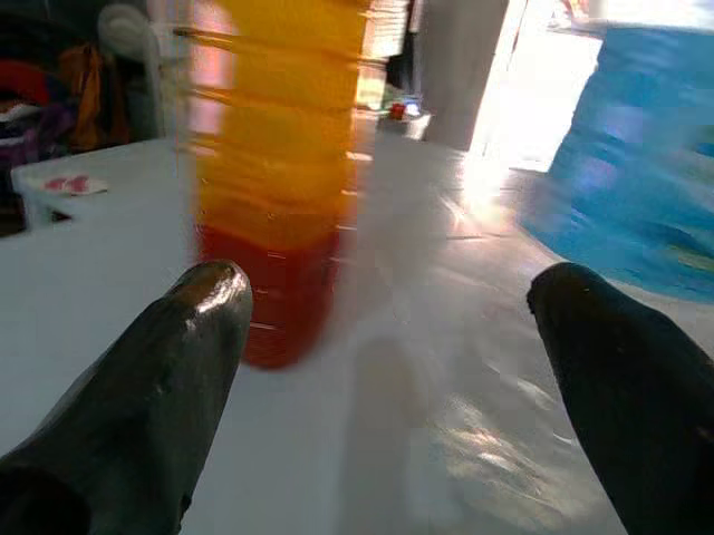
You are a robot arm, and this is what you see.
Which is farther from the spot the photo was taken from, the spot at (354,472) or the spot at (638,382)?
The spot at (354,472)

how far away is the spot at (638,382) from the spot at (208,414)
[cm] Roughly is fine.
About 7 cm

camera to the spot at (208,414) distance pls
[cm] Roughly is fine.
About 8 cm

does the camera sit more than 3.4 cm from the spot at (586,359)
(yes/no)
Yes

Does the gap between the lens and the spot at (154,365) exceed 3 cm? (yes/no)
Yes

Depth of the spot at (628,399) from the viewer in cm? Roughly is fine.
About 7 cm

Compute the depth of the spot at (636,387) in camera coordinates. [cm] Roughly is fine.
About 7 cm

